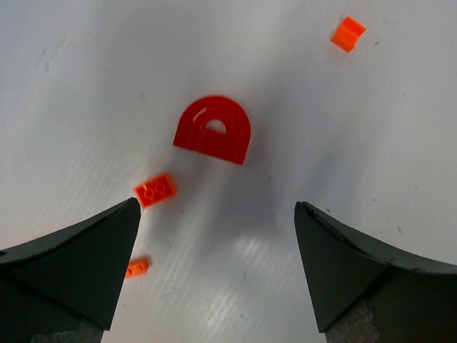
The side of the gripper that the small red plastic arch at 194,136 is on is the left.
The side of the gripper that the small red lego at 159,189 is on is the left.
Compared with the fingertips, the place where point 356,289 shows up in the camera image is lower.
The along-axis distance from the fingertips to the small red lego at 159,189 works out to 29 millimetres.
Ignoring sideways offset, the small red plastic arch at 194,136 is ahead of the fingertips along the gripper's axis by 56 millimetres.
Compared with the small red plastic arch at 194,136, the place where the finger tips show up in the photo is lower.
